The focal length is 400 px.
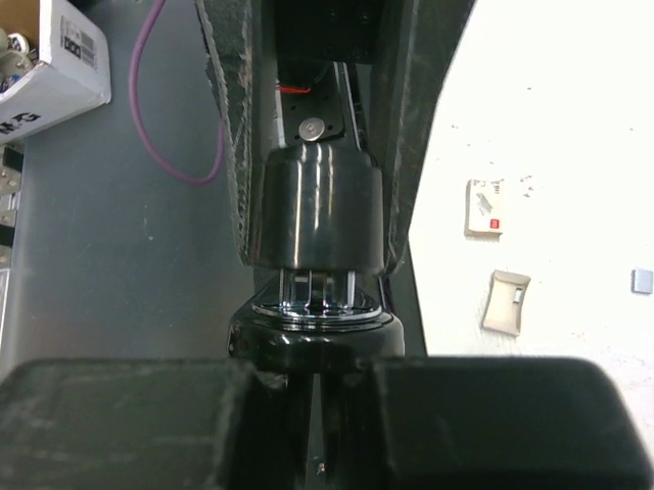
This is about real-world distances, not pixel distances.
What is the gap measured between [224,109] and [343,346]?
56mm

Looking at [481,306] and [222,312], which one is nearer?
[481,306]

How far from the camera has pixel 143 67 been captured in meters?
0.577

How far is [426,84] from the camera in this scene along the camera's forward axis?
83mm

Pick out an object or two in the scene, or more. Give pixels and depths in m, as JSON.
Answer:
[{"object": "stapler", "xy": [319, 219], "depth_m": 0.079}]

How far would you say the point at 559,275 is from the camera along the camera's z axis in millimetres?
346

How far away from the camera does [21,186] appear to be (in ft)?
1.936

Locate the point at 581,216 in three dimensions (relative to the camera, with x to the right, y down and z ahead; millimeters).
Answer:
(227, -24, 353)

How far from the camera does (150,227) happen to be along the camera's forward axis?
496 mm

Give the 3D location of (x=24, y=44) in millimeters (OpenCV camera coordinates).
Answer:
(-429, -284, 568)

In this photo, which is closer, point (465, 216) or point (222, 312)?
point (465, 216)

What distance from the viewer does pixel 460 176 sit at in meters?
0.396

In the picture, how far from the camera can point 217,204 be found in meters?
0.474

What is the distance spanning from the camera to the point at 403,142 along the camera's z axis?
0.086 metres

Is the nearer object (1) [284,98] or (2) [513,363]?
(2) [513,363]

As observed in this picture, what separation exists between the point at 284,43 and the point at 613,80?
0.390 m

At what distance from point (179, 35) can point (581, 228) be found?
565 mm

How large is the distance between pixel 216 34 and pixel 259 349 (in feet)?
0.212
